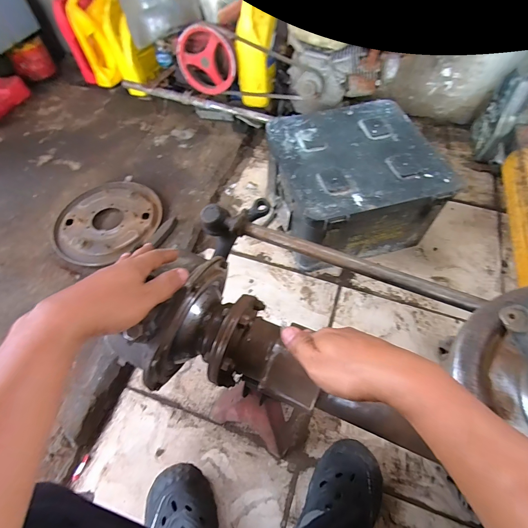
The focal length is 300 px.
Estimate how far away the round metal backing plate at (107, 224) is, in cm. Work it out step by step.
Opposite edges: (57, 253), (156, 192)
Actual size ≈ 33.3 cm
Apparent size = sqrt((156 - 57)^2 + (253 - 192)^2) = 116 px
Depth = focal length * actual size / apparent size = 300 * 33.3 / 116 = 86.1 cm
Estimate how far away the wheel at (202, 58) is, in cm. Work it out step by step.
Opposite edges: (206, 23), (207, 95)
Actual size ≈ 22.1 cm
Apparent size = sqrt((207 - 206)^2 + (95 - 23)^2) = 72 px
Depth = focal length * actual size / apparent size = 300 * 22.1 / 72 = 92.1 cm
